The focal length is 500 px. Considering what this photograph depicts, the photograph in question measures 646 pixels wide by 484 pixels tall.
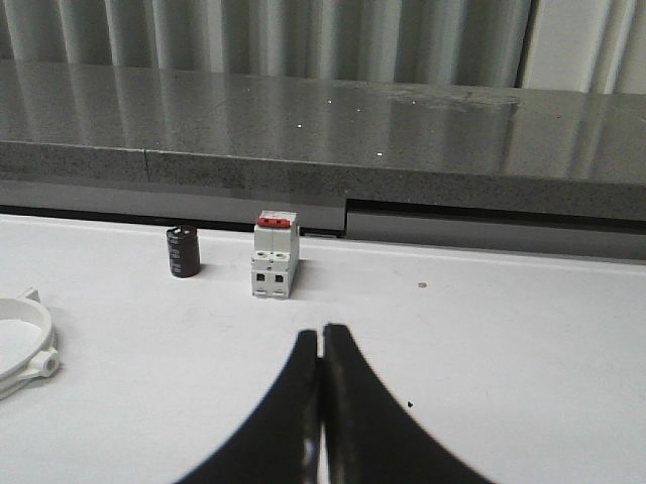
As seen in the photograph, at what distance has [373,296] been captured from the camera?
1.599ft

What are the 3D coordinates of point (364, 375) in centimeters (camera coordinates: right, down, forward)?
(0.8, 2.6, 9.0)

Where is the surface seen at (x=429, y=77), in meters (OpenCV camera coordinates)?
(0.233, -0.327, 1.064)

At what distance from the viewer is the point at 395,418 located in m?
0.076

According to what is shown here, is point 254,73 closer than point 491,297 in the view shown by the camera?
No

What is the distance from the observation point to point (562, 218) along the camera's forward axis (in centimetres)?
57.1

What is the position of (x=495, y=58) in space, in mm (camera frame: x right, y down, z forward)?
(356, -348, 1017)

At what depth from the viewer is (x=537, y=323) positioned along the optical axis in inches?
18.03

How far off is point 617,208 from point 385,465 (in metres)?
0.559

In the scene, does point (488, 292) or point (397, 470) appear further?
point (488, 292)

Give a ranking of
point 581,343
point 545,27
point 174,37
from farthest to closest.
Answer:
1. point 174,37
2. point 545,27
3. point 581,343

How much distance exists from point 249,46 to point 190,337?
83.2 centimetres

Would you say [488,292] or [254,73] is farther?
[254,73]

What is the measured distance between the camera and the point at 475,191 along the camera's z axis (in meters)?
0.538

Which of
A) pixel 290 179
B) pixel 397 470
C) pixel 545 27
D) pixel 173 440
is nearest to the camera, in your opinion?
pixel 397 470

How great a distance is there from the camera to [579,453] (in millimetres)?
328

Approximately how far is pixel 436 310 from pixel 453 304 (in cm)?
2.3

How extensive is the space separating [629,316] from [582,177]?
14.9cm

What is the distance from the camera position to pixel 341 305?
18.62 inches

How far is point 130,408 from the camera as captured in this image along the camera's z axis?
34.8 cm

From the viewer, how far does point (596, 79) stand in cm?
102.4

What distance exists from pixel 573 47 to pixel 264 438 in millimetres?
1130

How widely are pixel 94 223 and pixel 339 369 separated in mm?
588
